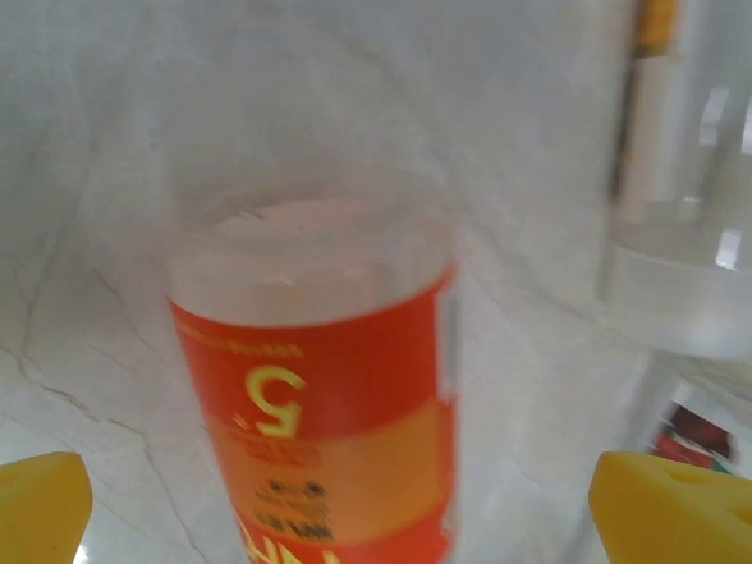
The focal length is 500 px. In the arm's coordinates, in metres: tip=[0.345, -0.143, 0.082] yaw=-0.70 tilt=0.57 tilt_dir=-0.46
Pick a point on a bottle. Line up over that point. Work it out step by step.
Bottle: at (312, 278)
Where the gripper would land: (339, 479)
Error right in the picture ≈ -0.002 m
Error up in the picture ≈ 0.039 m
Picture right, in the arm's axes = (cos(yaw), sin(yaw)) = (cos(-0.70), sin(-0.70)) = (0.765, -0.644)
Picture up, in the arm's axes = (-sin(yaw), cos(yaw)) = (0.644, 0.765)
Move = error right × picture right + error up × picture up = -0.002 × (0.765, -0.644) + 0.039 × (0.644, 0.765) = (0.024, 0.031) m
New position = tip + move = (0.345, -0.143) + (0.024, 0.031) = (0.369, -0.112) m
Distance to move = √(0.024² + 0.031²) = 0.039 m
Lined up before moving (within 0.02 m)? 0.039 ≥ 0.02, so no
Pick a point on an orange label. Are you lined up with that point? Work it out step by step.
Orange label: at (330, 418)
Where the gripper would land: (339, 479)
Error right in the picture ≈ -0.004 m
Error up in the picture ≈ 0.015 m
Picture right, in the arm's axes = (cos(yaw), sin(yaw)) = (cos(-0.70), sin(-0.70)) = (0.765, -0.644)
Picture up, in the arm's axes = (-sin(yaw), cos(yaw)) = (0.644, 0.765)
Move = error right × picture right + error up × picture up = -0.004 × (0.765, -0.644) + 0.015 × (0.644, 0.765) = (0.007, 0.014) m
New position = tip + move = (0.345, -0.143) + (0.007, 0.014) = (0.352, -0.129) m
Distance to move = √(0.007² + 0.014²) = 0.016 m
Lined up (within 0.02 m)? 0.016 < 0.02, so yes
